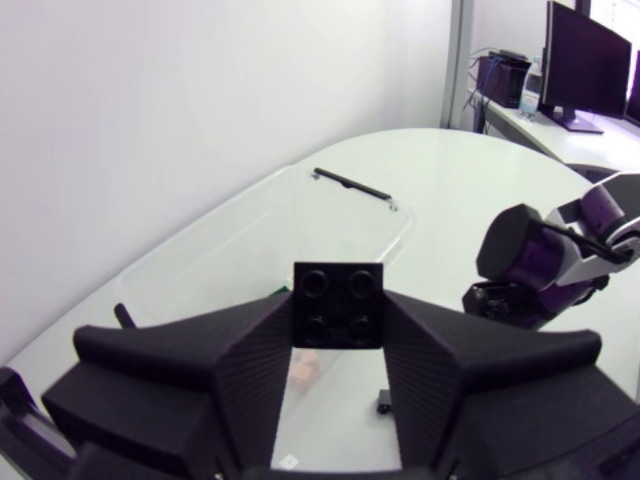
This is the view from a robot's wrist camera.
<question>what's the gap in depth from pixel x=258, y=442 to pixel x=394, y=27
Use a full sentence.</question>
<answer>The camera's distance to pixel x=394, y=27 is greater than its distance to pixel x=258, y=442 by 738 millimetres.</answer>
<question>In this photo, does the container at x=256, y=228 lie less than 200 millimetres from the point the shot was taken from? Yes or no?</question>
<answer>No</answer>
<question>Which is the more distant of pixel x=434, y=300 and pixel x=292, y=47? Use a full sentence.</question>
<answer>Between pixel x=292, y=47 and pixel x=434, y=300, the one that lies farther from the camera is pixel x=292, y=47.</answer>
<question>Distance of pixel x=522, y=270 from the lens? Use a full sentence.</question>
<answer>The distance from the camera to pixel x=522, y=270 is 185 millimetres.</answer>
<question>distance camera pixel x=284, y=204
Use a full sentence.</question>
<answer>By my estimate, pixel x=284, y=204 is 396 millimetres from the camera.</answer>
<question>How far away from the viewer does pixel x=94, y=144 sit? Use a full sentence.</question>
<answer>The z-distance from the camera to pixel x=94, y=144 is 381 millimetres.</answer>
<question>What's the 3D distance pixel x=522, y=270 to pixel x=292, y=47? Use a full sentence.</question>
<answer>From pixel x=522, y=270 to pixel x=292, y=47 it is 650 millimetres.</answer>
